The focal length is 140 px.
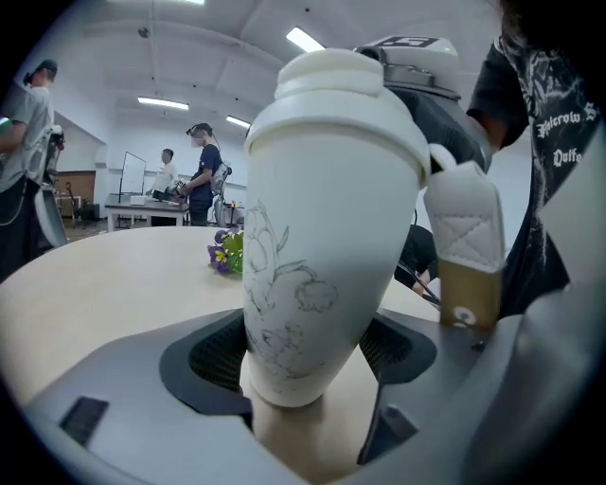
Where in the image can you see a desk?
(151, 205)

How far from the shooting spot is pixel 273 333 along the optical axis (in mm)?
64

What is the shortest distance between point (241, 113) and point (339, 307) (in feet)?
15.959

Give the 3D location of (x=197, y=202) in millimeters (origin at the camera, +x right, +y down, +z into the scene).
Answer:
(-1095, -404, 1266)

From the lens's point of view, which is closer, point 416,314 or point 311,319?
point 311,319

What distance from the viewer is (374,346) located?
68 millimetres

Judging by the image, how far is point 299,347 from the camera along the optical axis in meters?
0.063

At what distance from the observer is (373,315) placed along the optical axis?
0.228 feet

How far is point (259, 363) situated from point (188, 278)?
0.781 ft

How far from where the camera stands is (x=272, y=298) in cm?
6.2

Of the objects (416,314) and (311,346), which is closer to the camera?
(311,346)

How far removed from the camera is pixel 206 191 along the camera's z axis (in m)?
1.301

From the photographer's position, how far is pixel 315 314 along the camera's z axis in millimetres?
60

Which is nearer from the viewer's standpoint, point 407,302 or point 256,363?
point 256,363

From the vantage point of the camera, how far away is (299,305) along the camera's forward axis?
0.198 ft

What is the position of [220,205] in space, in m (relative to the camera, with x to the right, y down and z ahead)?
(-0.975, -0.425, 1.526)

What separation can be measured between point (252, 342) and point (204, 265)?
28.8 cm
